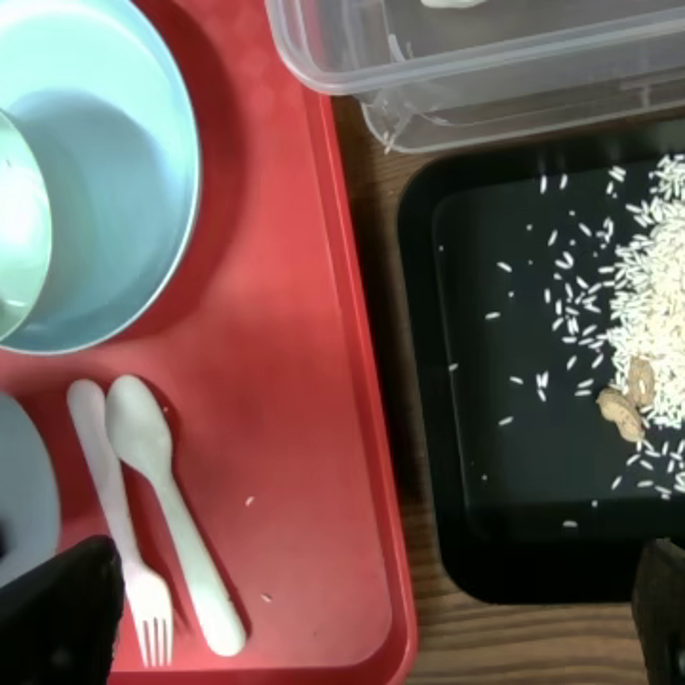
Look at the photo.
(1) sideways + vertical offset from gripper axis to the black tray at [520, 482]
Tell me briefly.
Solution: Go 0.066 meters right and 0.108 meters down.
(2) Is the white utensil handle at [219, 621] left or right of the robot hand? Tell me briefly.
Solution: Left for the white utensil handle at [219, 621].
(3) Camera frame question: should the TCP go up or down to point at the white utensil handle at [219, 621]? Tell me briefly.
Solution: I'd say down.
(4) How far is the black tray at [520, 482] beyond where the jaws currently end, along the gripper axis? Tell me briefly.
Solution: The black tray at [520, 482] is 0.163 meters ahead.
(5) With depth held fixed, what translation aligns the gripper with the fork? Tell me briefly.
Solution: 0.126 meters left and 0.193 meters down, roughly.
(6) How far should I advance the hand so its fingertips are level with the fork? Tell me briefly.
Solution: Roughly 0.175 meters.
